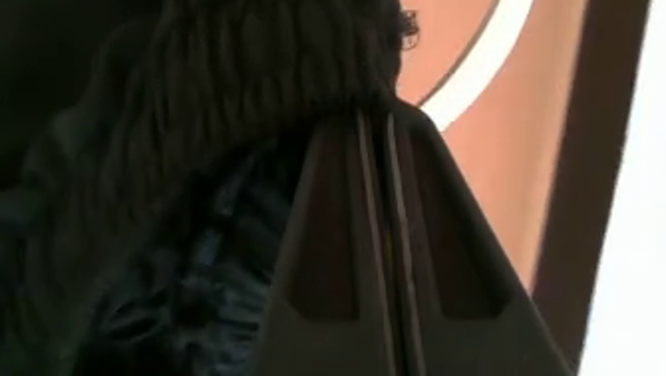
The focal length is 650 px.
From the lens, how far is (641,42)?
0.665m

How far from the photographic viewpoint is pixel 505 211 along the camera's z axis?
0.730 m

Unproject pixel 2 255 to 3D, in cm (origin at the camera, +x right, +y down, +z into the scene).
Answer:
(-9.9, 2.0, 19.4)

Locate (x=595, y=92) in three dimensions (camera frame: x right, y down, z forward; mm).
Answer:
(292, -107, 714)

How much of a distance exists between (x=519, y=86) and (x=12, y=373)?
623 mm

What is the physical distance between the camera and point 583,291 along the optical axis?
27.42 inches

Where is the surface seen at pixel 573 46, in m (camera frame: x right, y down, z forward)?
(0.276, -0.162, 0.733)

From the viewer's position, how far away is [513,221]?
73.7cm

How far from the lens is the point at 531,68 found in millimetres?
715

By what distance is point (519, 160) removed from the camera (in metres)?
0.728

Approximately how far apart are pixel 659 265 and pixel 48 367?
1.939ft

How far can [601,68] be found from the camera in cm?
71.2

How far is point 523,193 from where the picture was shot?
2.422 feet

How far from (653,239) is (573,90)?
0.198 meters

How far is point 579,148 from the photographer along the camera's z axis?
2.380ft
